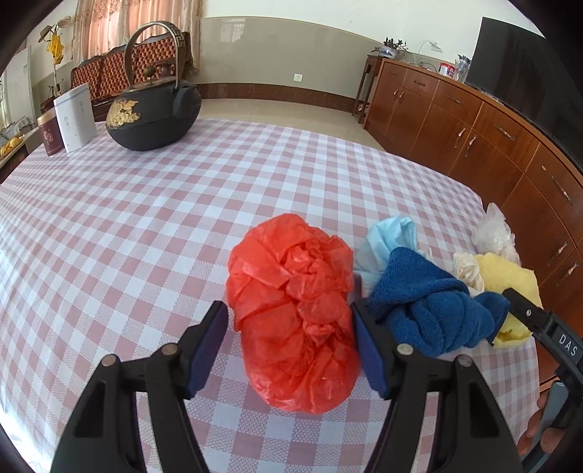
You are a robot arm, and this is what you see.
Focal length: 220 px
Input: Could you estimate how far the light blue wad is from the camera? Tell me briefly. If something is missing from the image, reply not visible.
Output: The depth is 0.135 meters.
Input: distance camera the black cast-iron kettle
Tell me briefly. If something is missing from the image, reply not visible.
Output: Estimated at 0.201 meters.
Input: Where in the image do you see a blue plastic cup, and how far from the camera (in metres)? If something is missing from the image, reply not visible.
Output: not visible
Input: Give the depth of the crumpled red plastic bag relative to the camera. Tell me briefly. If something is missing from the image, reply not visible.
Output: It's 0.091 meters away.
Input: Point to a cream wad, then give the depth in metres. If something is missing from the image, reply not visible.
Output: column 468, row 269, 0.134 meters
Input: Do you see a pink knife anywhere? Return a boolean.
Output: false
